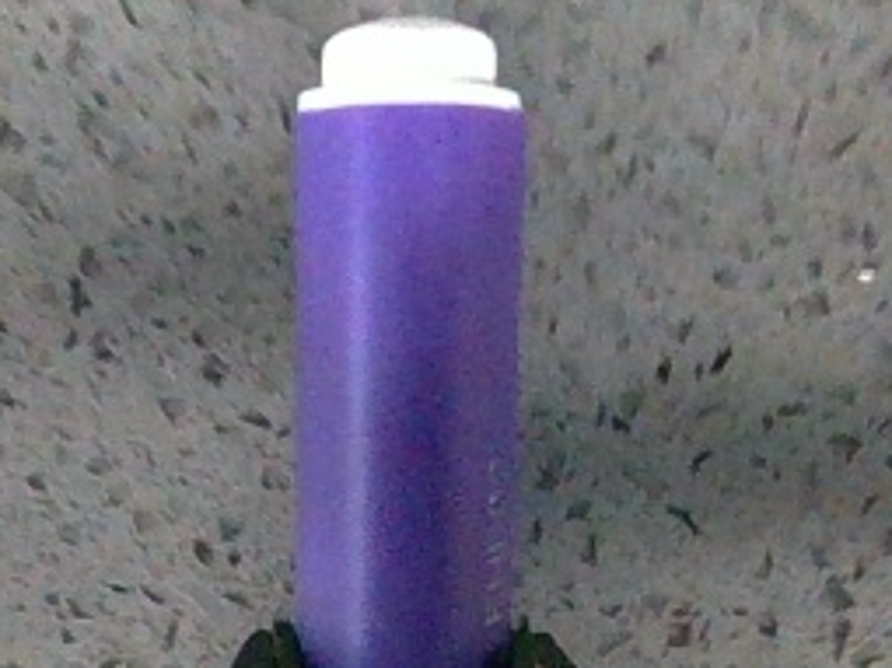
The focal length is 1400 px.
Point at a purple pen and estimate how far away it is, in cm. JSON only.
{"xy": [407, 145], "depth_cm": 8.9}
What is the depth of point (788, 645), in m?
0.114
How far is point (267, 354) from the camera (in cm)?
11.9
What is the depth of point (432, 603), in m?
0.090
